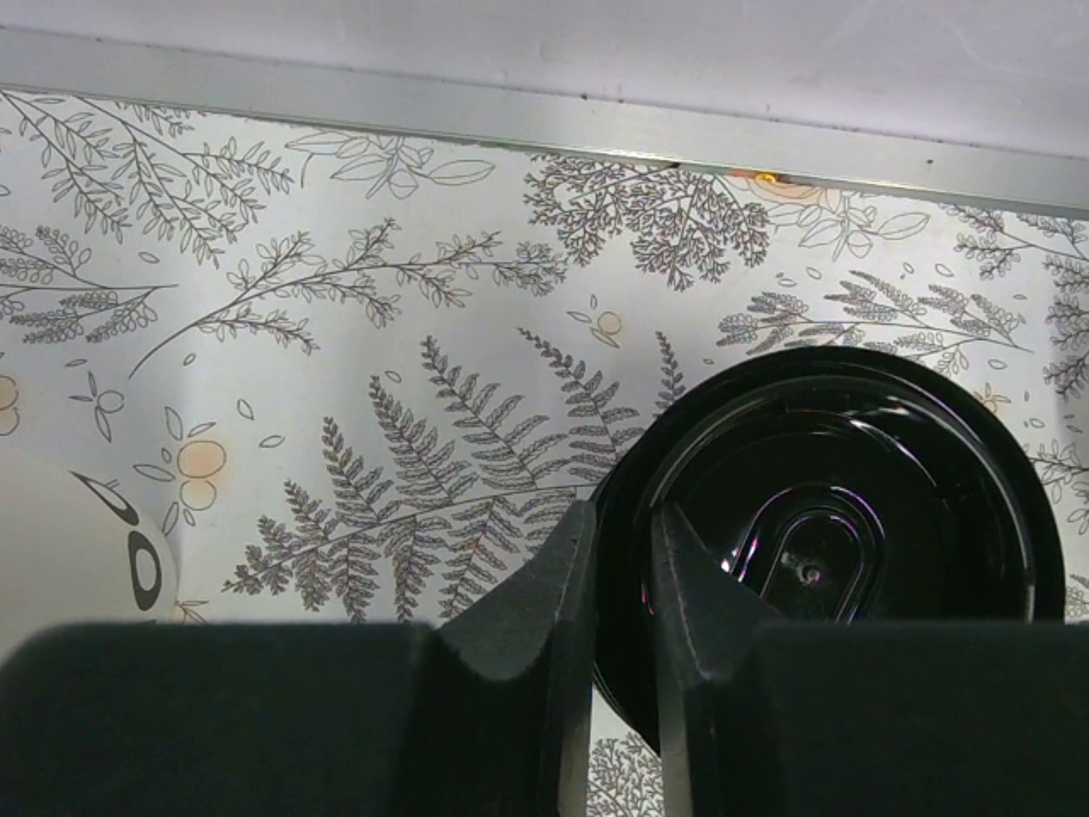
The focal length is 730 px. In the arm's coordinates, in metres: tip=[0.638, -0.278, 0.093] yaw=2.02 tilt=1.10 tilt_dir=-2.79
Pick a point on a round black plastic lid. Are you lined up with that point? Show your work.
Round black plastic lid: at (849, 480)
Going straight down, the gripper lands at: (629, 508)
Offset right in the picture: about 0.047 m
Offset up in the picture: about 0.006 m
Picture right, in the arm's axes = (cos(yaw), sin(yaw)) = (cos(2.02), sin(2.02)) = (-0.434, 0.901)
Picture up, in the arm's axes = (-sin(yaw), cos(yaw)) = (-0.901, -0.434)
Move = offset right * picture right + offset up * picture up = 0.047 * (-0.434, 0.901) + 0.006 * (-0.901, -0.434) = (-0.026, 0.040) m
Goal = tip + move = (0.638, -0.278) + (-0.026, 0.040) = (0.612, -0.238) m
Distance to move = sqrt((-0.026)^2 + 0.040^2) = 0.048 m
Lined up (within 0.02 m)? 0.048 >= 0.02, so no
